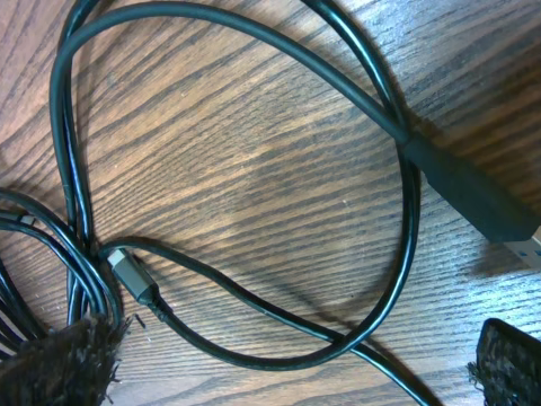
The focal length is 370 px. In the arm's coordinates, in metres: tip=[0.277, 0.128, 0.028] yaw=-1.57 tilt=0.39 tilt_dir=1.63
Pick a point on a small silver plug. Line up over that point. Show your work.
Small silver plug: at (131, 276)
Spot straight below the gripper: (345, 256)
Gap right in the image: about -0.101 m
Gap up in the image: about -0.035 m
Image right, in the arm's axes = (cos(yaw), sin(yaw)) = (cos(-1.57), sin(-1.57)) = (0.001, -1.000)
Image up, in the arm's axes = (-sin(yaw), cos(yaw)) = (1.000, 0.001)
Move = gap right * image right + gap up * image up = -0.101 * (0.001, -1.000) + (-0.035) * (1.000, 0.001) = (-0.035, 0.101) m
Goal = tip + move = (0.277, 0.128) + (-0.035, 0.101) = (0.242, 0.229) m
Distance to move = sqrt((-0.035)^2 + 0.101^2) = 0.107 m
Already lined up (within 0.02 m)? 0.107 >= 0.02, so no
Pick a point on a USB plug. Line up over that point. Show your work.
USB plug: at (486, 209)
Spot straight below the gripper: (345, 256)
Gap right in the image: about 0.038 m
Gap up in the image: about 0.033 m
Image right, in the arm's axes = (cos(yaw), sin(yaw)) = (cos(-1.57), sin(-1.57)) = (0.001, -1.000)
Image up, in the arm's axes = (-sin(yaw), cos(yaw)) = (1.000, 0.001)
Move = gap right * image right + gap up * image up = 0.038 * (0.001, -1.000) + 0.033 * (1.000, 0.001) = (0.033, -0.038) m
Goal = tip + move = (0.277, 0.128) + (0.033, -0.038) = (0.310, 0.090) m
Distance to move = sqrt(0.033^2 + (-0.038)^2) = 0.050 m
Already lined up (within 0.02 m)? 0.050 >= 0.02, so no
